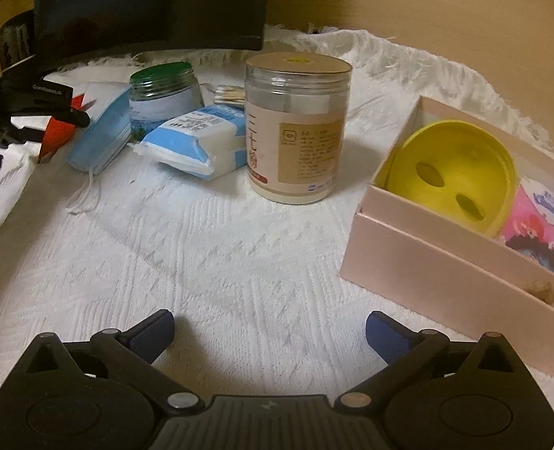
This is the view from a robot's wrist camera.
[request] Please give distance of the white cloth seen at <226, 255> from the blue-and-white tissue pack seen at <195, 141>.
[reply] 9.0 cm.
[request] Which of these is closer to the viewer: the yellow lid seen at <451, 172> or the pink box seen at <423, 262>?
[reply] The pink box.
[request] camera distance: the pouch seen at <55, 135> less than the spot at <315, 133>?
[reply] No.
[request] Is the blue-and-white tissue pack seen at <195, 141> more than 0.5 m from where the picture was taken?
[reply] No.
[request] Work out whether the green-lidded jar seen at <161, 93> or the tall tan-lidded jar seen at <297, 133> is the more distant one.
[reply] The green-lidded jar.
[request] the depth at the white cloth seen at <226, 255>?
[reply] 17.9 cm.
